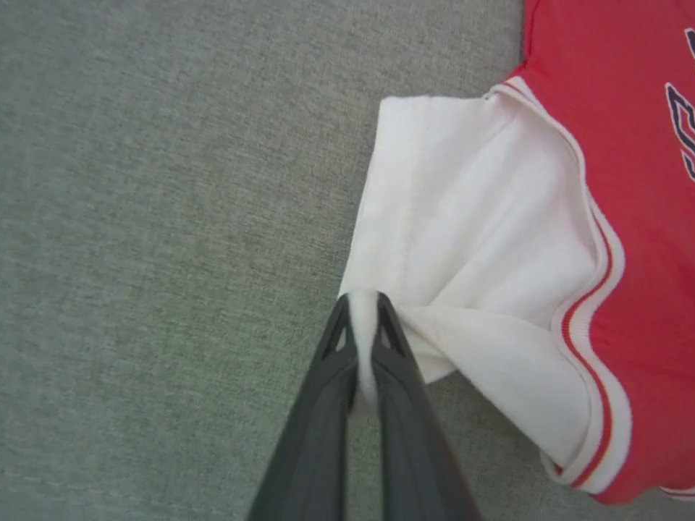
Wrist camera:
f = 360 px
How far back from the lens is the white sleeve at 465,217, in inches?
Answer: 4.8
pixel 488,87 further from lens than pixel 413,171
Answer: yes
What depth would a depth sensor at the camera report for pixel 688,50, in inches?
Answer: 7.0
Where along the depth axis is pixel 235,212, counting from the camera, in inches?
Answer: 4.6
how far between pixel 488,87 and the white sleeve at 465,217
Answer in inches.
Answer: 2.5
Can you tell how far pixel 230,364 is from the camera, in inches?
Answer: 4.5
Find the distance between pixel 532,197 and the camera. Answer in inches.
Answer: 5.1
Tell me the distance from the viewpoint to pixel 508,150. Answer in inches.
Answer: 5.2
